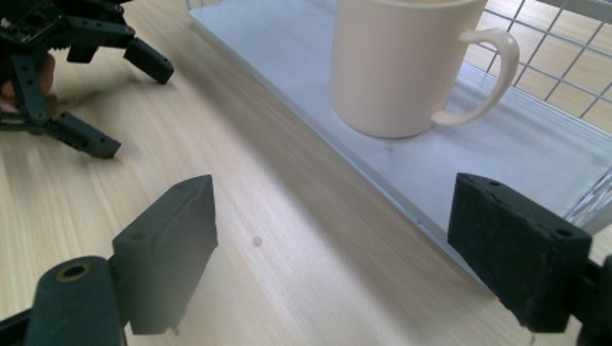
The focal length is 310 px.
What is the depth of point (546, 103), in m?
0.24
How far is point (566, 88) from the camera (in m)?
0.27
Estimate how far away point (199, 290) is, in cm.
17.0
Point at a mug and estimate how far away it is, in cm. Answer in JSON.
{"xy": [404, 65], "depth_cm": 16.9}
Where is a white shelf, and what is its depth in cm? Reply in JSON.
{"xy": [289, 43], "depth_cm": 30.4}
